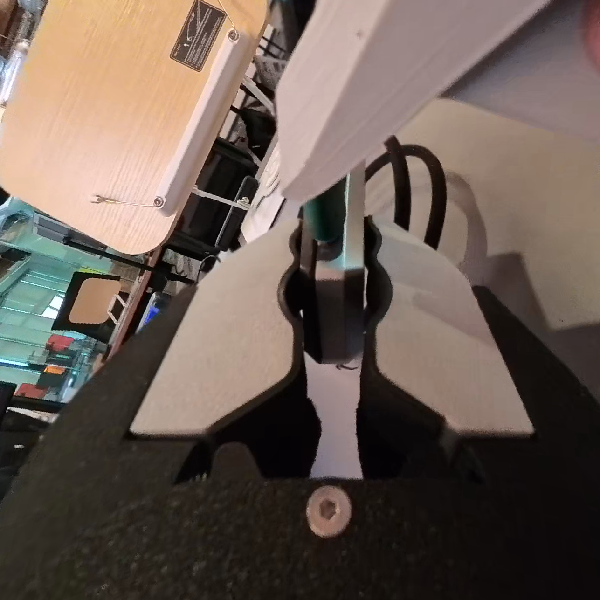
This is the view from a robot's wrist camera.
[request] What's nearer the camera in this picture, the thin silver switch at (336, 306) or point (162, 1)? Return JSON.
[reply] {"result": "thin silver switch at (336, 306)"}
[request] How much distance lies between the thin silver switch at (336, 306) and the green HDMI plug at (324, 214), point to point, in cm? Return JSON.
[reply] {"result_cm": 2.5}
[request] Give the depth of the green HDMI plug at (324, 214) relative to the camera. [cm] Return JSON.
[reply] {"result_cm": 9.2}
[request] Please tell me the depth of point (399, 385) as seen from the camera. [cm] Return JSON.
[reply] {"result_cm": 7.0}
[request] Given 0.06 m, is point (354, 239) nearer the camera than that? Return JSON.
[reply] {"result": false}
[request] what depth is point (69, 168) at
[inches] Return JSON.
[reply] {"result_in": 17.4}
